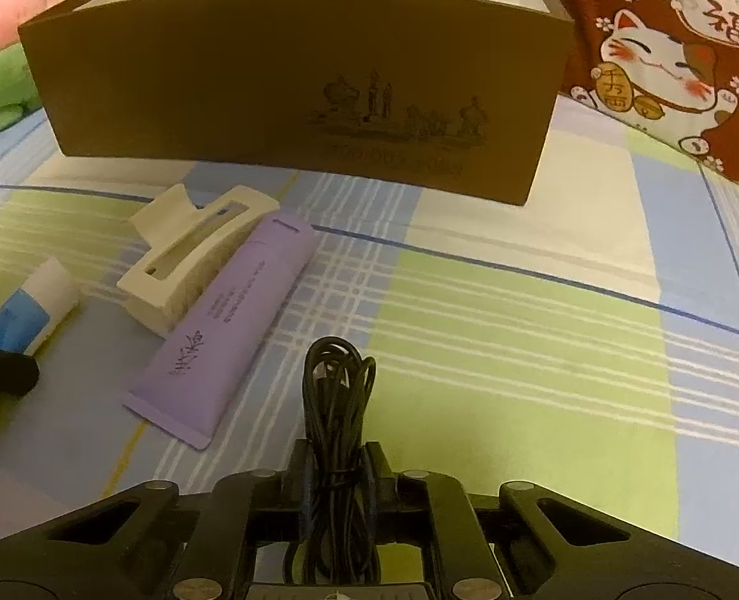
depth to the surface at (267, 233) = 8.3 inches
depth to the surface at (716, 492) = 6.2 inches
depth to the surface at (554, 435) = 7.0 inches
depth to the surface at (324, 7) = 7.8 inches
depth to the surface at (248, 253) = 8.0 inches
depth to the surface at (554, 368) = 7.8 inches
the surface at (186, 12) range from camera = 8.1 inches
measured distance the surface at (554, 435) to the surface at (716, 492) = 3.4 inches
